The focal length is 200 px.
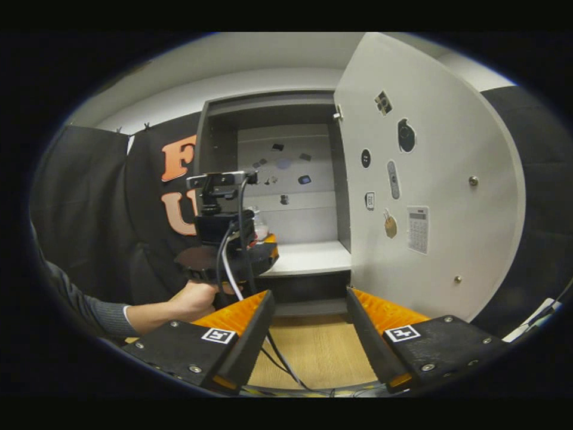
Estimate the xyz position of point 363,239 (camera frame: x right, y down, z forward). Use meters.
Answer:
(0.169, 0.060, 0.389)

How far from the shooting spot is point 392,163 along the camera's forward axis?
224 millimetres

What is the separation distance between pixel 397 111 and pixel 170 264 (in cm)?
128.5

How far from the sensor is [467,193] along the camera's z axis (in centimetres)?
9.9

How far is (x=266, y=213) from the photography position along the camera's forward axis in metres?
0.84

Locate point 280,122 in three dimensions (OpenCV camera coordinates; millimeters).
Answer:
(-35, -421, 686)

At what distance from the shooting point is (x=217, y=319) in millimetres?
96

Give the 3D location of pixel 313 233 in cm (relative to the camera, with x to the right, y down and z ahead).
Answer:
(12.1, 9.3, 84.2)

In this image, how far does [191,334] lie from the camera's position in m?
0.07

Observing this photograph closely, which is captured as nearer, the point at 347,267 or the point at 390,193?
the point at 390,193

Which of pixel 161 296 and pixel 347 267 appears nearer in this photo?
pixel 347 267

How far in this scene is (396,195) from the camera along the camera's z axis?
0.23 meters

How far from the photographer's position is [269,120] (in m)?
0.64

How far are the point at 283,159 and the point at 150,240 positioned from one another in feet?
3.16

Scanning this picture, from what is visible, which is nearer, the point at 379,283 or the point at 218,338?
the point at 218,338

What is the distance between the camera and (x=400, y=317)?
0.08 m

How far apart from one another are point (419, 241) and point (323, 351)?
22.47 inches

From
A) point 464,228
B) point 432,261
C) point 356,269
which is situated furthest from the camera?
point 356,269

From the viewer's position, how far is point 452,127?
0.313ft

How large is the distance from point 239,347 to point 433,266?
0.20 metres

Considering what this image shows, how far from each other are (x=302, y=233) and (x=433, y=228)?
2.302 feet

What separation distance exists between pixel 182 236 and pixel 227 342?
1.16 m

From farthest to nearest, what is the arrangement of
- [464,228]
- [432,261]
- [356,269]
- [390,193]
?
1. [356,269]
2. [390,193]
3. [432,261]
4. [464,228]
